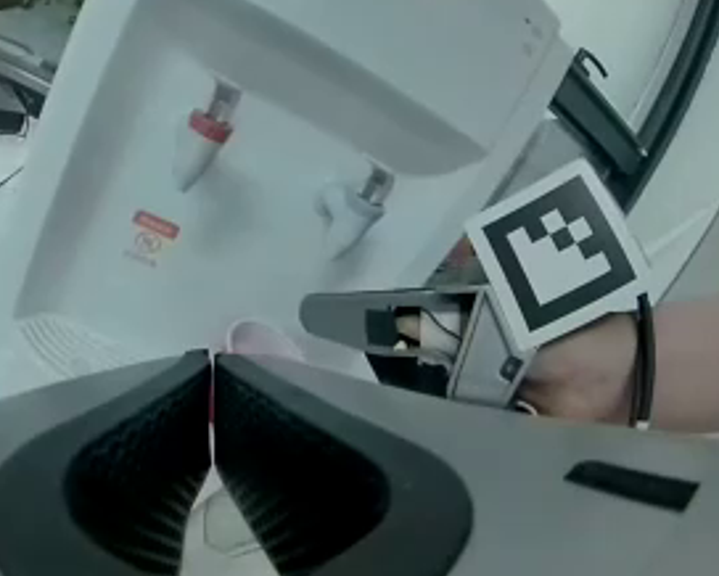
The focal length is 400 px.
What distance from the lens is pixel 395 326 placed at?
0.24 m

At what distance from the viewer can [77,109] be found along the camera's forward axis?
0.559 ft

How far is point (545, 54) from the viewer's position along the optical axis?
9.82 inches

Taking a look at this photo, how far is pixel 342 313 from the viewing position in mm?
262

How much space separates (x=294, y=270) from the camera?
0.32 m

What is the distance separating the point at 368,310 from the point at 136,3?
221 mm

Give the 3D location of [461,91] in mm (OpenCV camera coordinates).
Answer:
(70, -118, 242)

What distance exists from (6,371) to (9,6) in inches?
31.91

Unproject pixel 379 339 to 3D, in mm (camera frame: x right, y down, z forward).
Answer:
(12, 30, 248)

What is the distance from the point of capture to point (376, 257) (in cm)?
32.7

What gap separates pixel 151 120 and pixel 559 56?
28.4 centimetres

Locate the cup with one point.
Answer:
[273, 347]

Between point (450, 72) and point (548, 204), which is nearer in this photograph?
point (548, 204)

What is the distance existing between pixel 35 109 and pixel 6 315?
58.9 centimetres

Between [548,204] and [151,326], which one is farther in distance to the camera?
[151,326]

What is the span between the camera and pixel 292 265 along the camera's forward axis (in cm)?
31.8

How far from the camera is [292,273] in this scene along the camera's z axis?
12.69 inches

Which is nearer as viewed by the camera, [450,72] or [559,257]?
[559,257]
